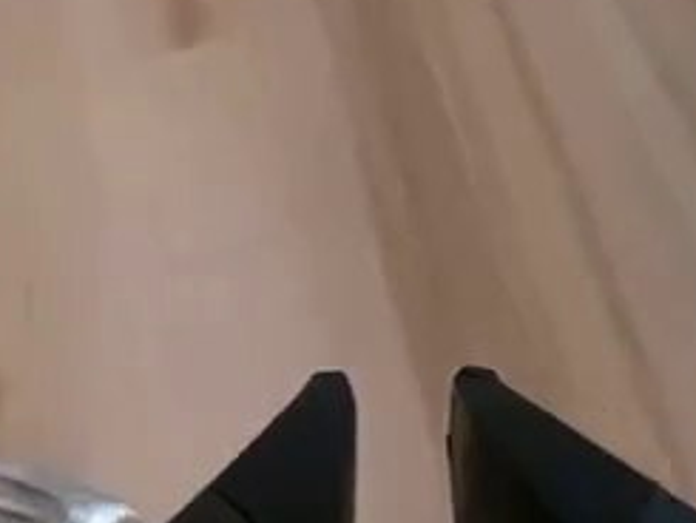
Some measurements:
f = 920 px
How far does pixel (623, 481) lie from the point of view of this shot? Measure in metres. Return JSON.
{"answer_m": 0.078}
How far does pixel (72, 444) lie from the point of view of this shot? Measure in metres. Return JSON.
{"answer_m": 0.219}
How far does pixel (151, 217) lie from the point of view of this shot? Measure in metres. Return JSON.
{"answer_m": 0.244}
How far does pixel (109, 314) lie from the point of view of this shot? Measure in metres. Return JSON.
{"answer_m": 0.233}
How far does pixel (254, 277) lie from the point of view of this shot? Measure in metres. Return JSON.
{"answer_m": 0.233}
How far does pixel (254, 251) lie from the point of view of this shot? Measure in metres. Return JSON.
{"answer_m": 0.237}
